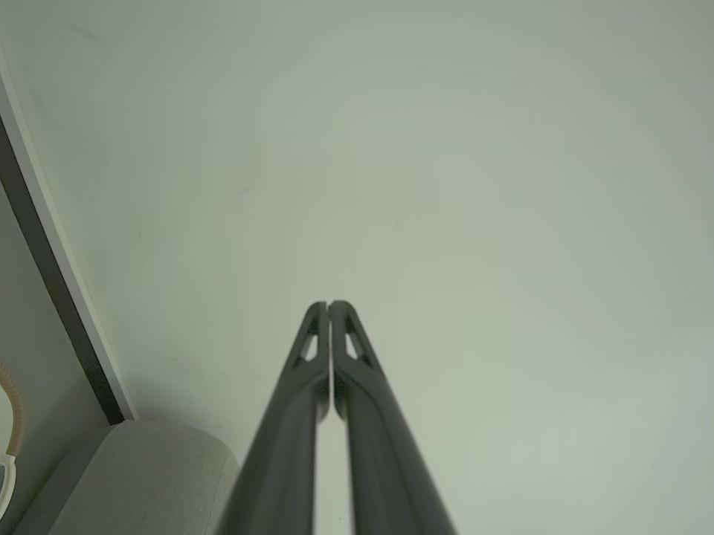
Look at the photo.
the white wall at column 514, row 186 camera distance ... 58.5 cm
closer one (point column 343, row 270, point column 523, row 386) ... point column 343, row 270
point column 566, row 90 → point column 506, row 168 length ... 12.2 cm
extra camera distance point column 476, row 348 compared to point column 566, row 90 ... 20.8 cm
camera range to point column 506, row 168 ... 57.1 cm
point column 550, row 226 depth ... 61.9 cm
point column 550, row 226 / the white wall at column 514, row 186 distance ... 10.0 cm
